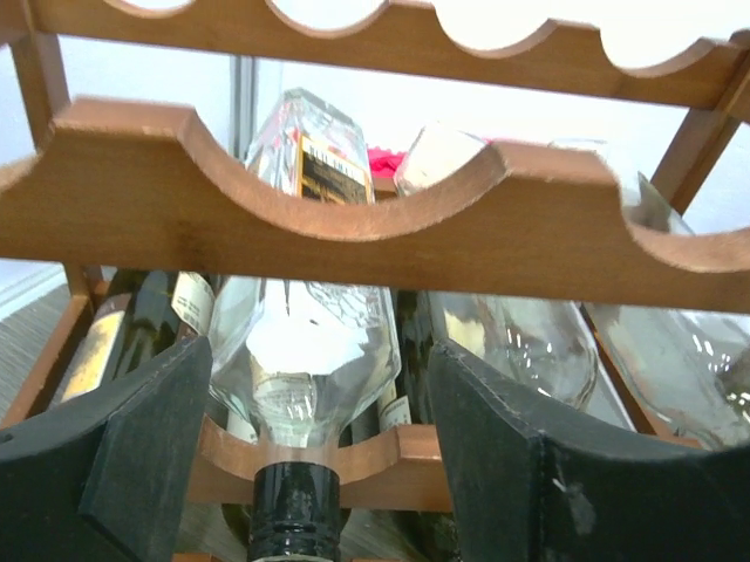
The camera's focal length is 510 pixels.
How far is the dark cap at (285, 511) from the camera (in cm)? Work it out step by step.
Actual size ≈ 2.8 cm
Endpoints: (252, 511), (340, 511)
Apparent size = 340 − 252 = 88 px
Depth = focal length × actual size / apparent size = 510 × 2.8 / 88 = 16.2 cm
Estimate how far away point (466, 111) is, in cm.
59.4
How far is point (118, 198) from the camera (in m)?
0.111
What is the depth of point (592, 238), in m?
0.120
